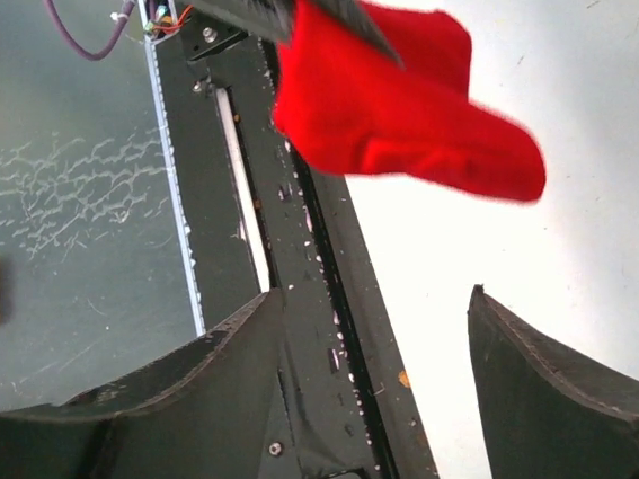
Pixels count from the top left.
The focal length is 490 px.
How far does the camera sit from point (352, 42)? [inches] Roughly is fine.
4 inches
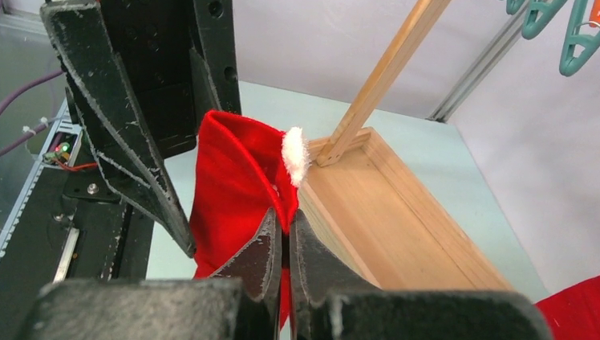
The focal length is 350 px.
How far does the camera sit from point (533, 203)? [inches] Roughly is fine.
28 inches
